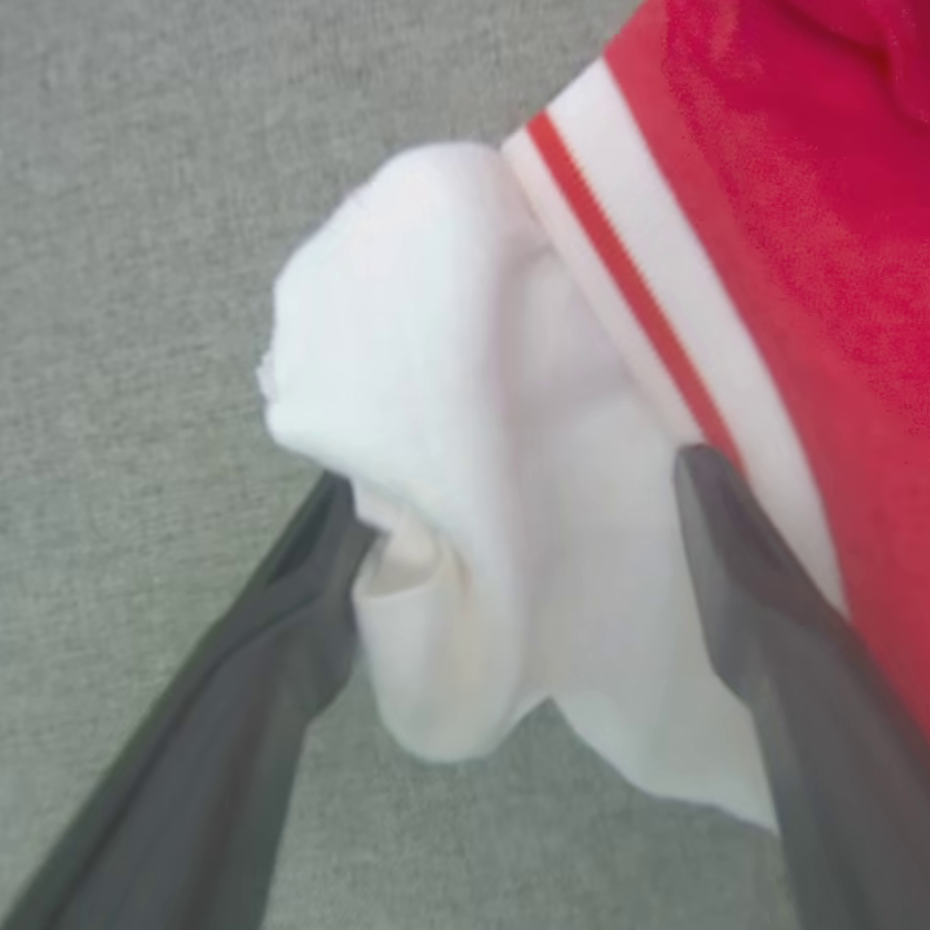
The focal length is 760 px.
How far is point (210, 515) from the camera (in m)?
0.13
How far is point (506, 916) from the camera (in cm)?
12.1
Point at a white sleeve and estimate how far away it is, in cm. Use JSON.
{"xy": [451, 389], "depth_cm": 9.4}
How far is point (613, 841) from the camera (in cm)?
11.9
